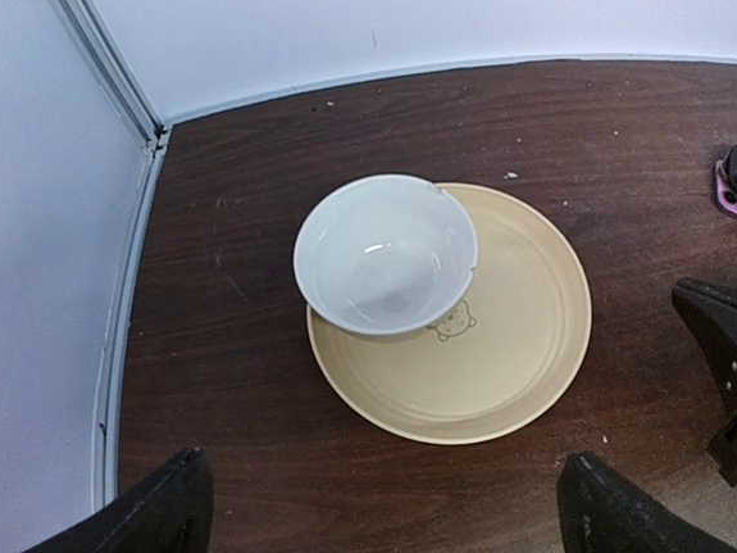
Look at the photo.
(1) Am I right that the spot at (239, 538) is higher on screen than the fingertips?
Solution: no
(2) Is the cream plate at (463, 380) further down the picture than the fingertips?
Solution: no
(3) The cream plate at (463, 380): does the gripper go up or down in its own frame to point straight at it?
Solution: down
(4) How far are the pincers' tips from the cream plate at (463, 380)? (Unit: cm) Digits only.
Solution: 19.9
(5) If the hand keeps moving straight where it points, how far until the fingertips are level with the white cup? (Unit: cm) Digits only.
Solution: 22.5
